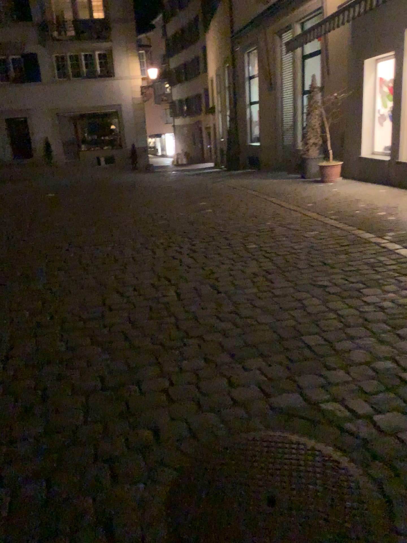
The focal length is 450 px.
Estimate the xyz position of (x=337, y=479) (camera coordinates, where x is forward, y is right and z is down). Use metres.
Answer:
(1.63, 0.49, 0.78)

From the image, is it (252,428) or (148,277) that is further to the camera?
(148,277)

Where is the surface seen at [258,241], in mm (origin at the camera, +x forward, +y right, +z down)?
(4961, 619, -262)

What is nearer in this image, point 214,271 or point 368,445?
point 368,445

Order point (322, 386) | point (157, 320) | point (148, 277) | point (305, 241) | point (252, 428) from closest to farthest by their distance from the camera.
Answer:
point (252, 428)
point (322, 386)
point (157, 320)
point (148, 277)
point (305, 241)

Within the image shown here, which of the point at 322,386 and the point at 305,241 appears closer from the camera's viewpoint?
the point at 322,386

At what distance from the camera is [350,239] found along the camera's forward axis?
481cm

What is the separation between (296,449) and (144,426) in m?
0.66

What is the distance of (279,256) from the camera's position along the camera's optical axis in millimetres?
4348

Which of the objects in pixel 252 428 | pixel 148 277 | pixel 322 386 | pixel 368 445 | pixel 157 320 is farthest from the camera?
pixel 148 277

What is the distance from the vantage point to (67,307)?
3.37 metres

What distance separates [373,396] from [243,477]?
81cm

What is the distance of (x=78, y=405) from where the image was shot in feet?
7.11

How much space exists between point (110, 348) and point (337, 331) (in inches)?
55.0

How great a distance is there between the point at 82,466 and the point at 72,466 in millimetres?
43

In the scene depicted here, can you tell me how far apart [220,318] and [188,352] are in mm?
506

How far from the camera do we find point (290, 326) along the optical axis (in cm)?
287

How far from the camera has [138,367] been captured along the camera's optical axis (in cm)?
249

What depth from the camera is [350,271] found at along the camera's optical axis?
149 inches

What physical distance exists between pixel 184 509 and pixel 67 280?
278 cm

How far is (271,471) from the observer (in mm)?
1699

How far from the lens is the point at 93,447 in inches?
73.9

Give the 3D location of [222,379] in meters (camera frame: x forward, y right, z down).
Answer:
(2.31, 0.10, 0.59)
